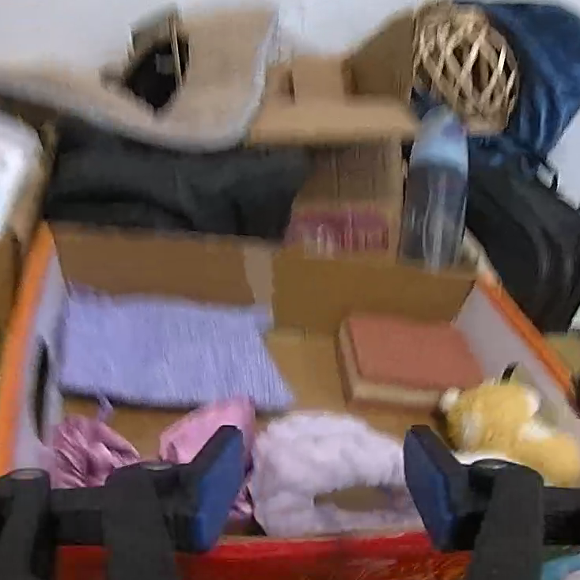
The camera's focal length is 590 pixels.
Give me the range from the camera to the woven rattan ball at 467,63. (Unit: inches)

32.4 inches.

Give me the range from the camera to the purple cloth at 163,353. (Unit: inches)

13.2 inches.

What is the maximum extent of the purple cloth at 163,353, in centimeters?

12.7 centimeters.

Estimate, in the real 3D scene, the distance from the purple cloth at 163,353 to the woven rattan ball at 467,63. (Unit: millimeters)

691 millimeters.

